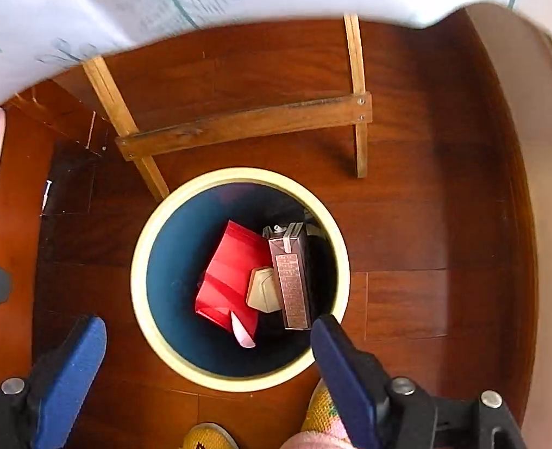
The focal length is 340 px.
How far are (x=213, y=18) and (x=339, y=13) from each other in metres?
0.055

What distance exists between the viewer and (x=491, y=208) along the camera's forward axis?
0.574 meters

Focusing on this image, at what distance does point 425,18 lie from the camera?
0.398ft

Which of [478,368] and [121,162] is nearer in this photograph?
[478,368]

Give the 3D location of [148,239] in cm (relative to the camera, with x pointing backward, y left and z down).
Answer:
(-35.3, 14.1, 1.7)

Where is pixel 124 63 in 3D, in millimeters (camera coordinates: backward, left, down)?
(-769, 393, -444)

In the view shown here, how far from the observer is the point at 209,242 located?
18.55 inches

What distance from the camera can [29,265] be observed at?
1.576ft

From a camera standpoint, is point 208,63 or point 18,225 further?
point 208,63

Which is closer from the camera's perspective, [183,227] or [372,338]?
[183,227]

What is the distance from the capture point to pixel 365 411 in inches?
2.89

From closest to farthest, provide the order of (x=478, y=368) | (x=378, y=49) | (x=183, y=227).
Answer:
1. (x=183, y=227)
2. (x=478, y=368)
3. (x=378, y=49)

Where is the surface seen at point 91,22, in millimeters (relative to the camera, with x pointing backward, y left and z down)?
(-110, 76, -90)

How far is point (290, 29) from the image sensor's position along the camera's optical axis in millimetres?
710

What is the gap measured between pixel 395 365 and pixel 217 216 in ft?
1.400

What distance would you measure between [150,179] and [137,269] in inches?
10.96

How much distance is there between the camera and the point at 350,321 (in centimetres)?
58.8

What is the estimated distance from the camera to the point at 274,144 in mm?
665

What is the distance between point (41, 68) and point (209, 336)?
41.3 centimetres

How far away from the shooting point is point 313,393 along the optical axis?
55.4 centimetres

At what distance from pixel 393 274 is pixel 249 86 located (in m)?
0.490

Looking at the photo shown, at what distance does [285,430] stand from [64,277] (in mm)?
606

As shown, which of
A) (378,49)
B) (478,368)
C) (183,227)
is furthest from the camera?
(378,49)
